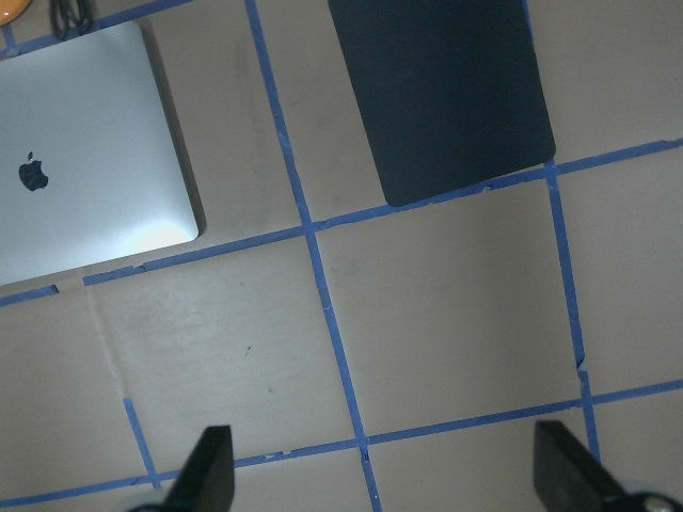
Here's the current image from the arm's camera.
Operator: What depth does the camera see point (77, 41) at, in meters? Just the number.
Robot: 0.469
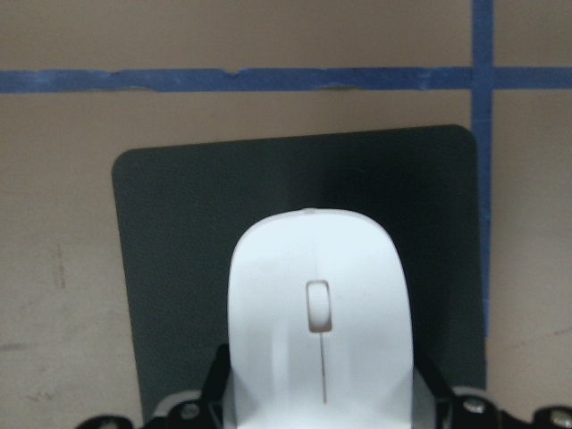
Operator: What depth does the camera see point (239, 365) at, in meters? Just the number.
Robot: 0.140
